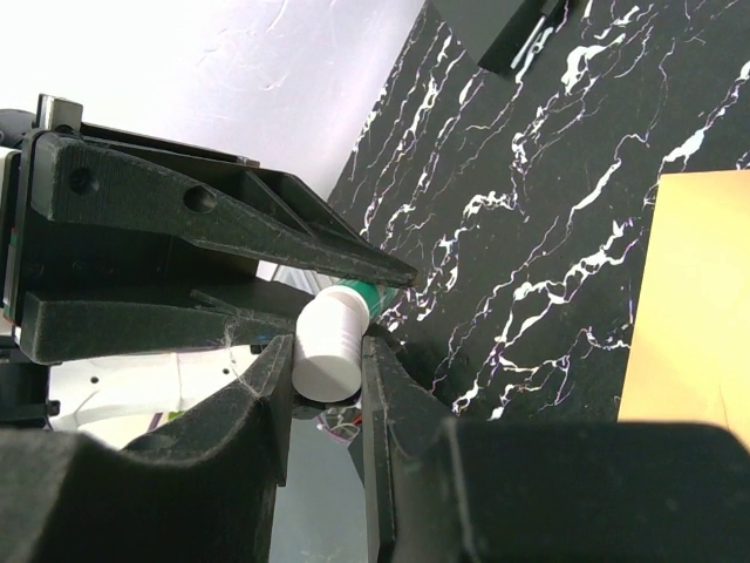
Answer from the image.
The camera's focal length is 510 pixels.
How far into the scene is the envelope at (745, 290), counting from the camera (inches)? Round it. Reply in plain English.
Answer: The depth of the envelope at (745, 290) is 12 inches.
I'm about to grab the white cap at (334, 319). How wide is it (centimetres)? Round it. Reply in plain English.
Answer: The physical width of the white cap at (334, 319) comes out to 2 centimetres.
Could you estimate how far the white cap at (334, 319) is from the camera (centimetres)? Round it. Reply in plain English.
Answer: The range from the camera to the white cap at (334, 319) is 14 centimetres.
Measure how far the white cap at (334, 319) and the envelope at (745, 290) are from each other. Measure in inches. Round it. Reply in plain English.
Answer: Going straight from the white cap at (334, 319) to the envelope at (745, 290) covers 12 inches.
